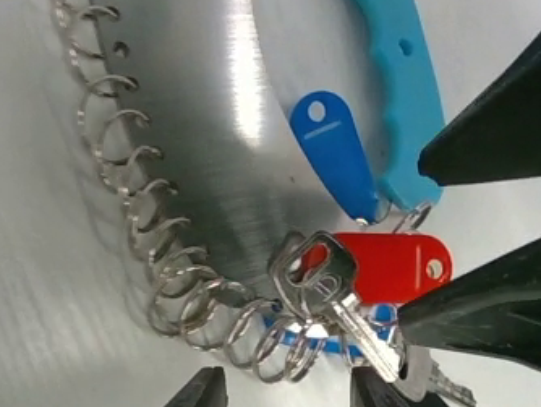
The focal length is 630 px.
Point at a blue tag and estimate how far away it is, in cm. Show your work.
Position in the image: (323, 125)
Edges: (308, 95), (371, 221)
Span in pixels = √((371 - 308)² + (221 - 95)²) = 141 px
Actual span ≈ 4.6 cm
Depth = focal length · actual span / span in pixels = 630 · 4.6 / 141 = 20.6 cm
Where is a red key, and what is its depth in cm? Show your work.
Position in the image: (405, 266)
Edges: (391, 234), (391, 304)
Span in pixels = 304 - 234 = 70 px
Actual span ≈ 2.2 cm
Depth = focal length · actual span / span in pixels = 630 · 2.2 / 70 = 19.8 cm
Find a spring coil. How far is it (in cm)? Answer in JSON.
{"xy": [196, 307], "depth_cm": 18.3}
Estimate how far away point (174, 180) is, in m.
0.181
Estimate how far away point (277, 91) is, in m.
0.205
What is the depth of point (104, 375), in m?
0.166
